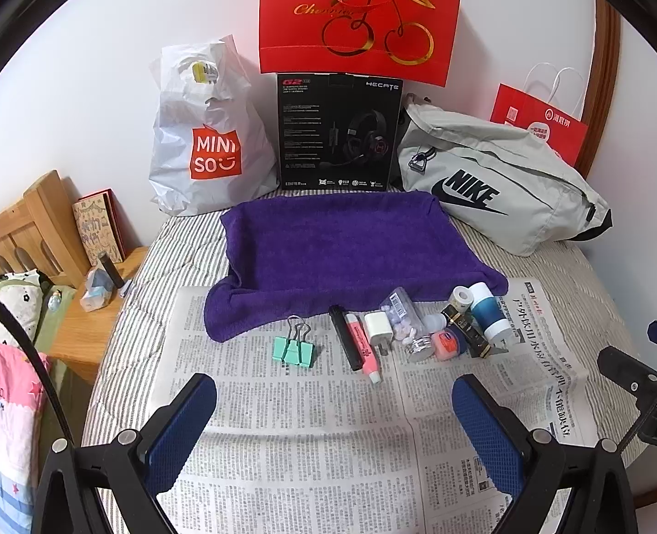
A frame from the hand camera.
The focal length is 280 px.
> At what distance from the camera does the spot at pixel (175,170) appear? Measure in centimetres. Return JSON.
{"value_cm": 41}
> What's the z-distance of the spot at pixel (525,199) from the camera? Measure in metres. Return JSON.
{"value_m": 0.37}
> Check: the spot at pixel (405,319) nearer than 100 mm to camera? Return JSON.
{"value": false}
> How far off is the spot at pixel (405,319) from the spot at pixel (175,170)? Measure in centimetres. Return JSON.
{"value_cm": 43}
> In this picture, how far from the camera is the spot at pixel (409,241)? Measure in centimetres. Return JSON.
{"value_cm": 43}
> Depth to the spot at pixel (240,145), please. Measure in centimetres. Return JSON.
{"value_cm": 39}
